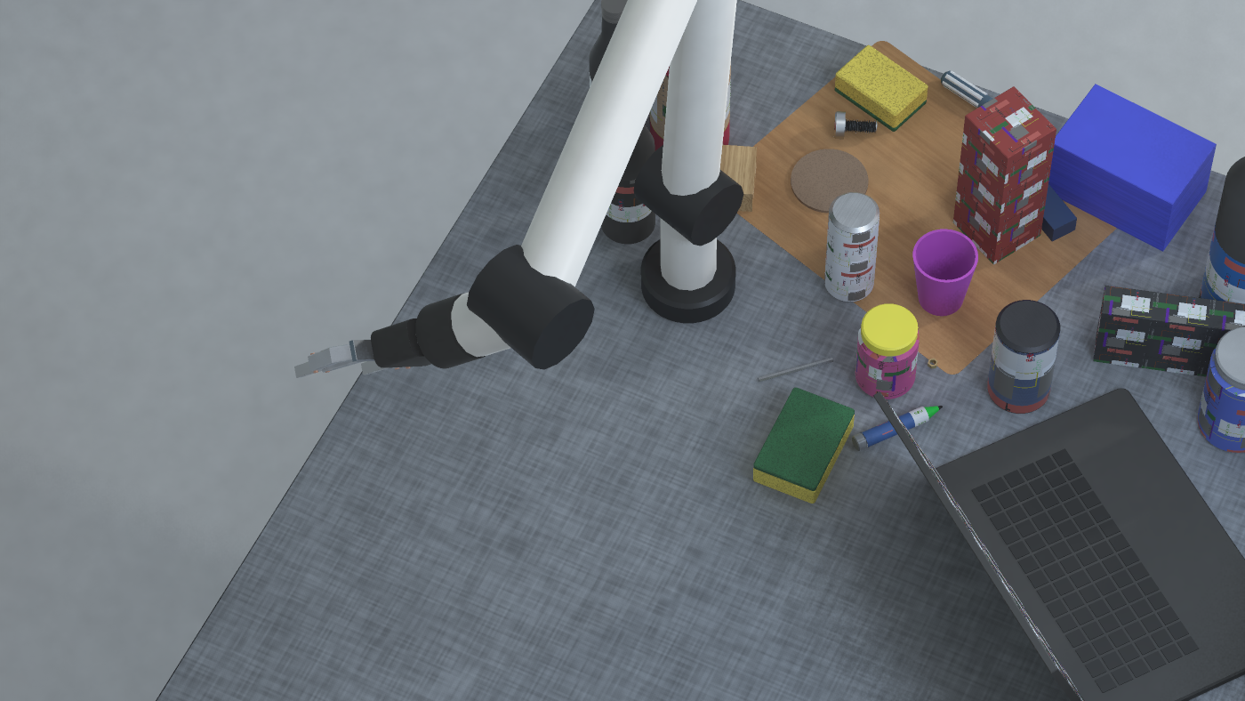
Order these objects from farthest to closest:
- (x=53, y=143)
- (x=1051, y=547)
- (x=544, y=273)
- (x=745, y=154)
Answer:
(x=53, y=143) → (x=745, y=154) → (x=1051, y=547) → (x=544, y=273)

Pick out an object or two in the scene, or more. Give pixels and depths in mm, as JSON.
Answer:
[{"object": "coaster", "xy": [827, 178], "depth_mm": 3725}, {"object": "box", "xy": [1130, 166], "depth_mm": 3625}]

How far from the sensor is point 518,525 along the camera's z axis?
3.490 meters

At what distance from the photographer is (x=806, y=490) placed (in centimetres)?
348.1

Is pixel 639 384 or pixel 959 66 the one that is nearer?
pixel 639 384

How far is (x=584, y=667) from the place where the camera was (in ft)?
11.143

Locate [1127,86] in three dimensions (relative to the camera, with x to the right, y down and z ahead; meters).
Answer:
(0.679, -0.355, 4.574)

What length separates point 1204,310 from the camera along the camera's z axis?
351.5 centimetres

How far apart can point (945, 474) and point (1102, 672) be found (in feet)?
0.896

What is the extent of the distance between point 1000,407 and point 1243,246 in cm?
30.6

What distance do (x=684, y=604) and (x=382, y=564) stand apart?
0.311m

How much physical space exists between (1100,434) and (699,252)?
458 mm

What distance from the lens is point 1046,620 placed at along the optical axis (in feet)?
11.173

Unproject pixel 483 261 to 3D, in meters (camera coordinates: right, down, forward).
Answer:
(-0.150, -0.096, 3.675)

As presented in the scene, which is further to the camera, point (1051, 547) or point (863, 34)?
point (863, 34)

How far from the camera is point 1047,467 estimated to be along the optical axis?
3.504 m

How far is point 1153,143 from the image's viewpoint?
3.642 meters

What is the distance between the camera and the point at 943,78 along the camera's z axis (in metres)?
3.786
